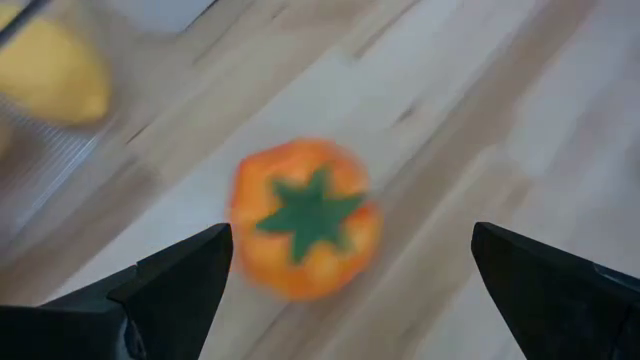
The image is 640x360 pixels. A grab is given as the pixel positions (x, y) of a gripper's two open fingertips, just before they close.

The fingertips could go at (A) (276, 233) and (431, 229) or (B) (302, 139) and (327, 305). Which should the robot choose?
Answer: B

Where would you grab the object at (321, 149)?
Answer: [[235, 159], [359, 277]]

